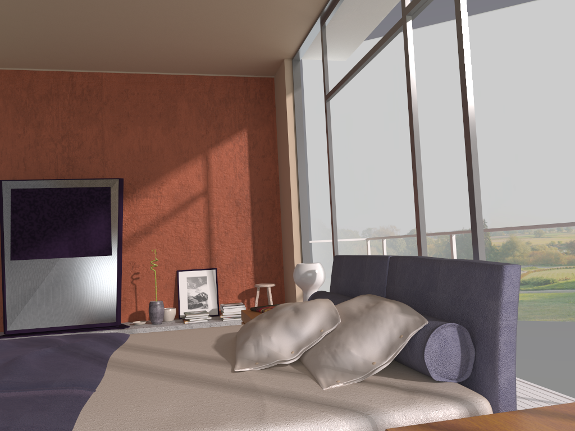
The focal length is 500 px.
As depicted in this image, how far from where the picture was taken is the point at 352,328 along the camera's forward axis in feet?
6.00

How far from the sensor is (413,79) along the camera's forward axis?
2.96m

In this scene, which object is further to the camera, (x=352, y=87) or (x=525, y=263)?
(x=352, y=87)

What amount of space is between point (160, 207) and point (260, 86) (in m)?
1.93

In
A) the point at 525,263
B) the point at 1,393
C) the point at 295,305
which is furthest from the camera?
the point at 525,263

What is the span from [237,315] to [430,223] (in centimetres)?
1741

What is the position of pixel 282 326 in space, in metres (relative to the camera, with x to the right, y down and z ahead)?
(-0.02, 0.45, 2.03)

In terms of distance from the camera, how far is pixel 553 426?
119 cm

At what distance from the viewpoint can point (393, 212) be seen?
22141mm

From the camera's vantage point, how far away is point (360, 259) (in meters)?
2.71

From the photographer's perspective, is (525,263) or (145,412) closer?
(145,412)

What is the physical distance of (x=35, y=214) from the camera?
509 centimetres

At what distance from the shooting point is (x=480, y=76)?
68.0ft

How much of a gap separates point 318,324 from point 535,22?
21945 mm

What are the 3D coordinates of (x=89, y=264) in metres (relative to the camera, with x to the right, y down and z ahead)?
(-2.05, 0.51, 5.14)

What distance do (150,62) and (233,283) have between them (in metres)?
2.69

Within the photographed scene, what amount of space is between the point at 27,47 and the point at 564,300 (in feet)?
65.4

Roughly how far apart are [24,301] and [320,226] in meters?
19.2

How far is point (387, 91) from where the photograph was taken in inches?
885

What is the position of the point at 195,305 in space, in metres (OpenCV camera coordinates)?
(-1.06, 1.03, 5.71)

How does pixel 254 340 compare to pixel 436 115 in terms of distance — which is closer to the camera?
pixel 254 340

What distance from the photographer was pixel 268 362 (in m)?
1.88

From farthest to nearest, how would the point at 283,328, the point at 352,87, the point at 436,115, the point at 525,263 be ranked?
1. the point at 352,87
2. the point at 436,115
3. the point at 525,263
4. the point at 283,328
